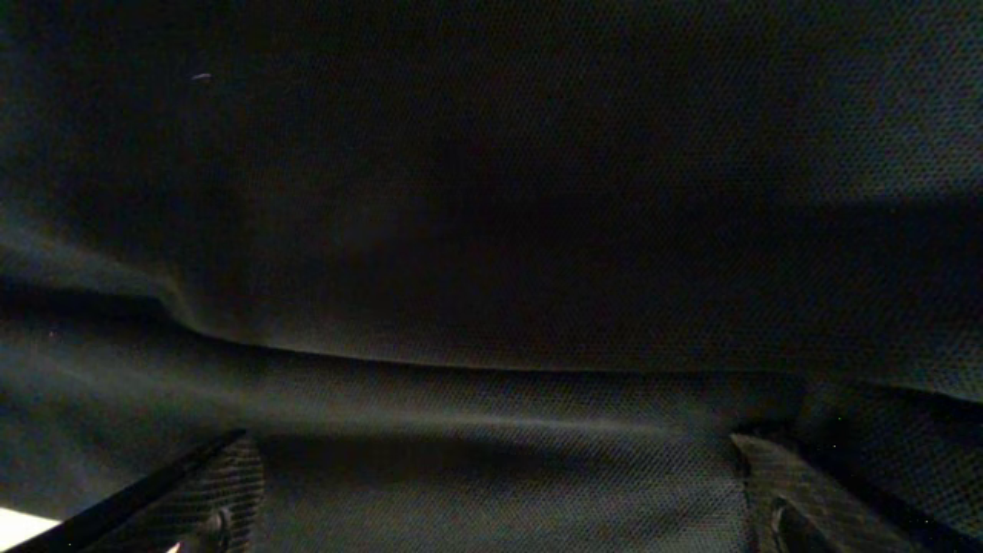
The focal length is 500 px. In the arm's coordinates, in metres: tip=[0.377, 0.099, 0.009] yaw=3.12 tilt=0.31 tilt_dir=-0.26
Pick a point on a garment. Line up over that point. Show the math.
Garment: at (496, 245)
Where the gripper would land: (501, 424)
Gap right in the image ~ -0.003 m
Gap up in the image ~ 0.038 m
Image right, in the arm's axes = (cos(yaw), sin(yaw)) = (cos(3.12), sin(3.12)) = (-1.000, 0.022)
Image up, in the arm's axes = (-sin(yaw), cos(yaw)) = (-0.022, -1.000)
Move = gap right * image right + gap up * image up = -0.003 * (-1.000, 0.022) + 0.038 * (-0.022, -1.000) = (0.002, -0.038) m
New position = tip + move = (0.377, 0.099) + (0.002, -0.038) = (0.379, 0.061) m
Length of the move = sqrt(0.002**2 + (-0.038)**2) = 0.038 m
Lined up before the move (within 0.02 m)? 0.038 >= 0.02, so no
